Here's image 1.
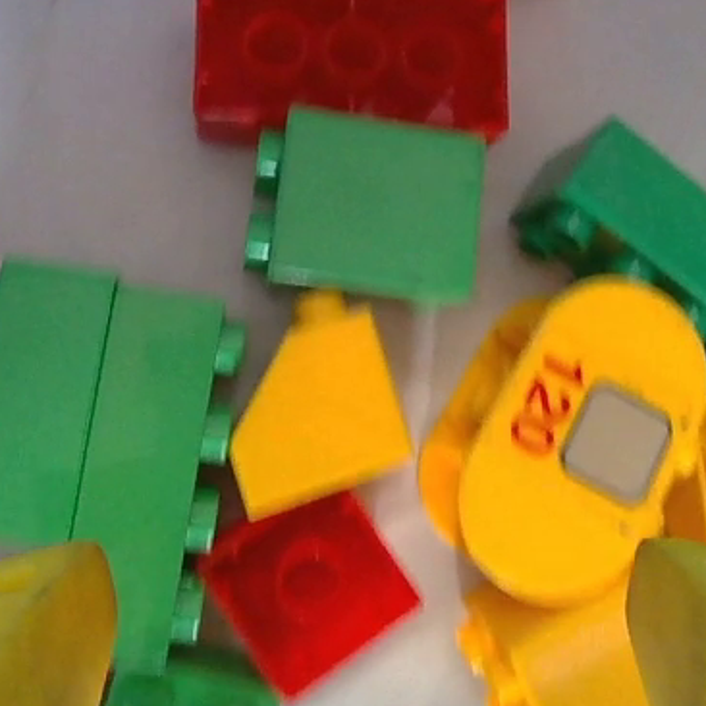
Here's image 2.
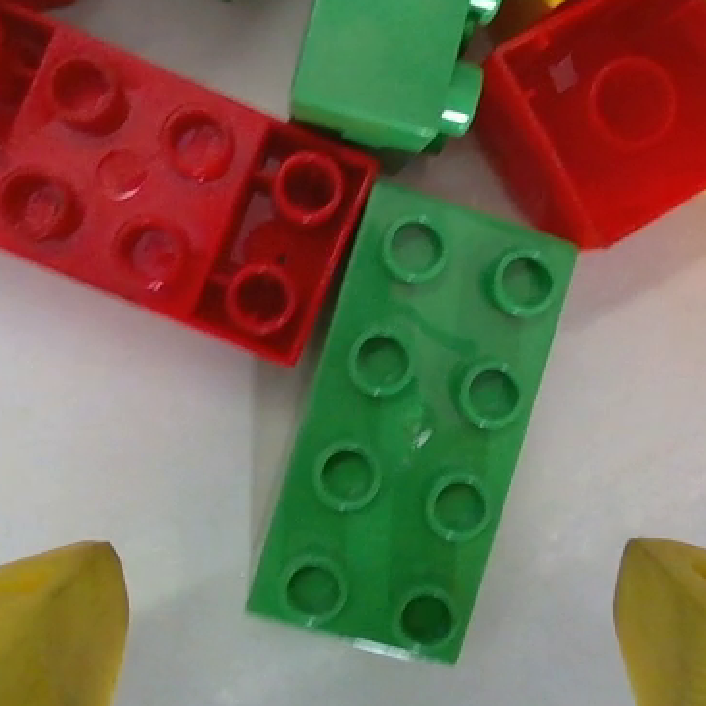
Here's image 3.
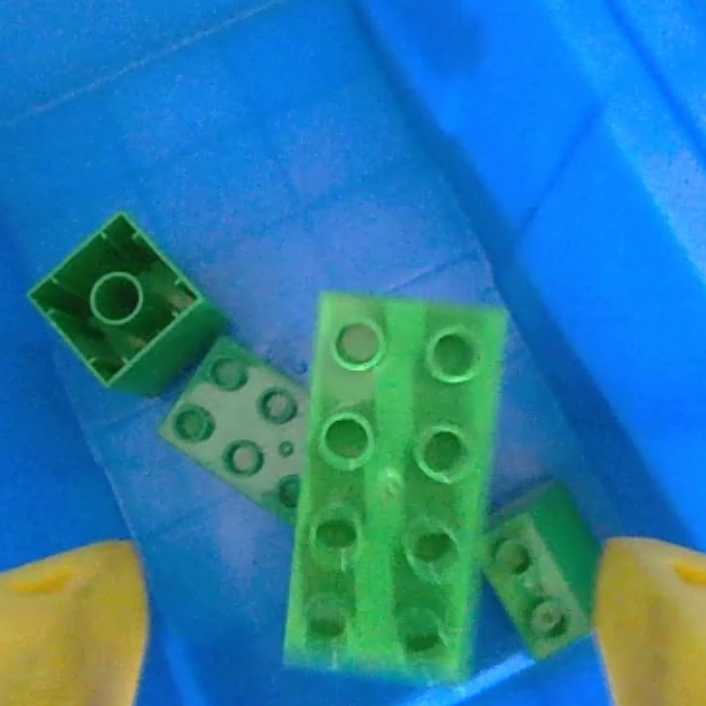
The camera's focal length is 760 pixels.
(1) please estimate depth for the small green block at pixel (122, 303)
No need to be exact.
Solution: approx. 19 cm
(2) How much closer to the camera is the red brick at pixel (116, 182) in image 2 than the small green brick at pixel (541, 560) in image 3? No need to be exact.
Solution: 8 cm
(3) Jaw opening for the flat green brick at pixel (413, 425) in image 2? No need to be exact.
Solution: approx. 3 cm
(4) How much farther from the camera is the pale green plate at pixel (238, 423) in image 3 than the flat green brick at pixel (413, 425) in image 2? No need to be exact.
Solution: 9 cm
